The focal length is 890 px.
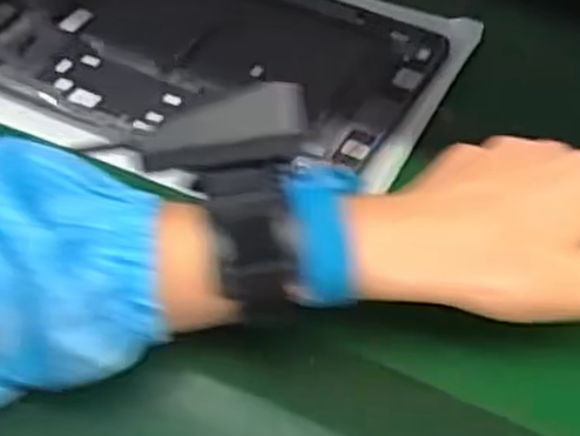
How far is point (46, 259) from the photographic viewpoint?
0.32 meters

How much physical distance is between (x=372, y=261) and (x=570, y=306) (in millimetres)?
84

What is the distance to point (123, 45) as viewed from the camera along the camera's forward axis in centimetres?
52.3

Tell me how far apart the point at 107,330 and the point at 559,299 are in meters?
0.18

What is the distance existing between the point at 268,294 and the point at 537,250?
109 millimetres

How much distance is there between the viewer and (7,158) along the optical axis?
1.083ft

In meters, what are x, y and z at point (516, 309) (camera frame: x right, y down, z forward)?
(0.092, 0.037, 0.354)

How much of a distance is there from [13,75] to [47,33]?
40 mm

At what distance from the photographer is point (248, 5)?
1.815ft

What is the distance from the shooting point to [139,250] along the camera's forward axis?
0.34 meters

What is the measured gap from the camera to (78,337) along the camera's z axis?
1.092ft

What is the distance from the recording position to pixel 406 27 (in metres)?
0.54

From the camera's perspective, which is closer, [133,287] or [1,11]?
[133,287]

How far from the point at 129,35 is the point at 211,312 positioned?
0.23 m

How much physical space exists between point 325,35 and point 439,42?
0.07 meters

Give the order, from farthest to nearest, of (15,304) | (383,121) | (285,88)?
(383,121), (285,88), (15,304)

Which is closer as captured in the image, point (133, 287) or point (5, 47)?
point (133, 287)

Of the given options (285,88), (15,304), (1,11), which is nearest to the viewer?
(15,304)

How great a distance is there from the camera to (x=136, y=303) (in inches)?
13.41

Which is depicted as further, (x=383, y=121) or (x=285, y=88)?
(x=383, y=121)

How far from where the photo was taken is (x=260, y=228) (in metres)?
0.34

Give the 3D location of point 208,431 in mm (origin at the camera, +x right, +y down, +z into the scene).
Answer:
(-31, 82, 344)

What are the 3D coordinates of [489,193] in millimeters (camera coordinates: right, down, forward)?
(83, -10, 364)
